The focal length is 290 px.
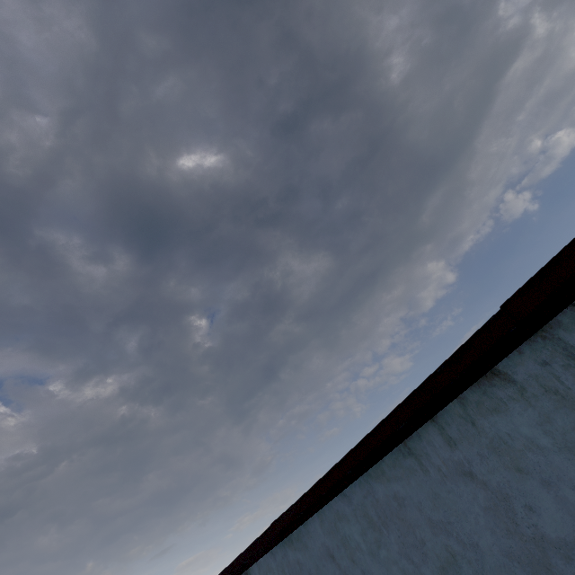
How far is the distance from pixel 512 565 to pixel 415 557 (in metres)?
0.95

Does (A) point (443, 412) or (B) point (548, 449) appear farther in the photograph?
(A) point (443, 412)

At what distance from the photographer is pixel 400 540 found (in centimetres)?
299

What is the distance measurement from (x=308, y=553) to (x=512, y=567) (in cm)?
294

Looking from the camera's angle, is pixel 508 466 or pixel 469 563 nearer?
pixel 508 466

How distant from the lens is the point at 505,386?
90.7 inches

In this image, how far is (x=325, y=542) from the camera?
388cm

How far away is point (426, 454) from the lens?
9.21ft

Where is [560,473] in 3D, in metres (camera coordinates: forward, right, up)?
(2.02, 1.92, -1.31)

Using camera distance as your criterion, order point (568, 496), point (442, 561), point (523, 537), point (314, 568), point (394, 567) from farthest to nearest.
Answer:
point (314, 568), point (394, 567), point (442, 561), point (523, 537), point (568, 496)

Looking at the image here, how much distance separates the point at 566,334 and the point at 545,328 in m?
0.12

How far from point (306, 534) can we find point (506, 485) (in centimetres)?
316

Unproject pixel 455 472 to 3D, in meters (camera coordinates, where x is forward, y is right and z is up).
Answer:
(2.59, 1.51, -1.66)

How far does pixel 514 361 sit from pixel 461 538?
1660 mm

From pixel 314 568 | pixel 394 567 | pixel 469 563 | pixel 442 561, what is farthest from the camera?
pixel 314 568

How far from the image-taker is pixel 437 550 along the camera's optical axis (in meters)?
2.69

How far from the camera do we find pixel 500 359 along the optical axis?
2.29 meters

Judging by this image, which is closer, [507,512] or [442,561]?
[507,512]

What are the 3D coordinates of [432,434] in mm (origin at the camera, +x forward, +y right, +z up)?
(2764, 1395, -1412)

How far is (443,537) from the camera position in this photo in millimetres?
2645

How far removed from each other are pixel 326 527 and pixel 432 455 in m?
2.16

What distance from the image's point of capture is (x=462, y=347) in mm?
2500

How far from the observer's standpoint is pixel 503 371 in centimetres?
232
